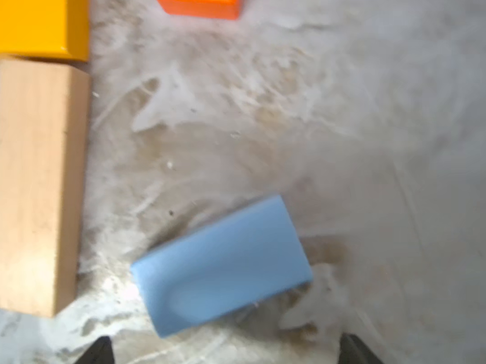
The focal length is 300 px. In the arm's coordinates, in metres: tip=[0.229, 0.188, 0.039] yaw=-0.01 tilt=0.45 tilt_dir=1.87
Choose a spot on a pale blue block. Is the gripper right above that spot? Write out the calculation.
Pale blue block: at (221, 260)
Spot straight below the gripper: (239, 311)
Gap right in the image ≈ -0.005 m
Gap up in the image ≈ 0.024 m
Image right, in the arm's axes = (cos(yaw), sin(yaw)) = (cos(-0.01), sin(-0.01)) = (1.000, -0.010)
Image up, in the arm's axes = (-sin(yaw), cos(yaw)) = (0.010, 1.000)
Move = gap right · image right + gap up · image up = -0.005 · (1.000, -0.010) + 0.024 · (0.010, 1.000) = (-0.005, 0.024) m
Goal = tip + move = (0.229, 0.188) + (-0.005, 0.024) = (0.224, 0.212) m
Distance to move = √((-0.005)² + 0.024²) = 0.025 m
Lined up (within 0.02 m)? 0.025 ≥ 0.02, so no
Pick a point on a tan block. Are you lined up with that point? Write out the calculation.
Tan block: at (36, 187)
Spot straight below the gripper: (239, 311)
Gap right in the image ≈ -0.075 m
Gap up in the image ≈ 0.047 m
Image right, in the arm's axes = (cos(yaw), sin(yaw)) = (cos(-0.01), sin(-0.01)) = (1.000, -0.010)
Image up, in the arm's axes = (-sin(yaw), cos(yaw)) = (0.010, 1.000)
Move = gap right · image right + gap up · image up = -0.075 · (1.000, -0.010) + 0.047 · (0.010, 1.000) = (-0.075, 0.048) m
Goal = tip + move = (0.229, 0.188) + (-0.075, 0.048) = (0.154, 0.236) m
Distance to move = √((-0.075)² + 0.048²) = 0.089 m
Lined up (within 0.02 m)? 0.089 ≥ 0.02, so no
